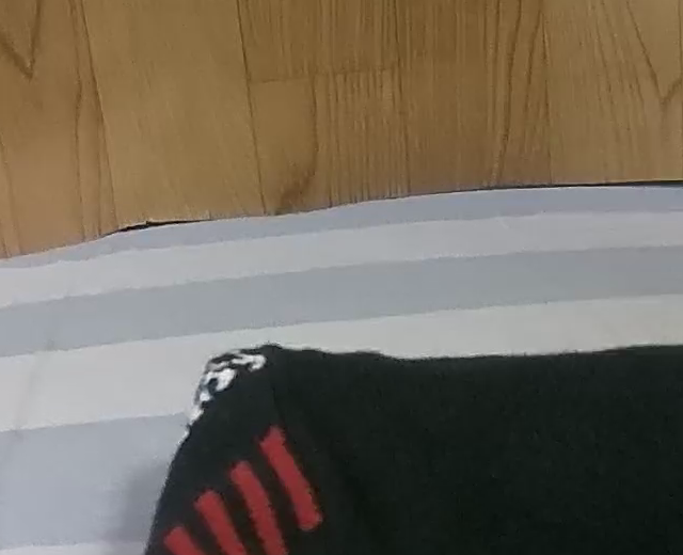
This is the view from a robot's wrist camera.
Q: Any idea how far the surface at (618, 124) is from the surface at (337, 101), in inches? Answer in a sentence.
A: The surface at (337, 101) lies at a distance from the surface at (618, 124) of about 6.7 in.
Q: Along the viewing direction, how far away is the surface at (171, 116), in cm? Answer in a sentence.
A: Seen from the camera, the surface at (171, 116) lies at a depth of 45.6 cm.
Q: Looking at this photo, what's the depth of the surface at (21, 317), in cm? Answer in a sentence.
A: Seen from the camera, the surface at (21, 317) lies at a depth of 35.5 cm.
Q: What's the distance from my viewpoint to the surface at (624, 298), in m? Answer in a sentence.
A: From where the picture was taken, the surface at (624, 298) is about 0.327 m away.
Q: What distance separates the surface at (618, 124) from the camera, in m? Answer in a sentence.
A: Measured from the camera, the surface at (618, 124) is 0.464 m away.
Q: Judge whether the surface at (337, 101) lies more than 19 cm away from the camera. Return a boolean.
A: true
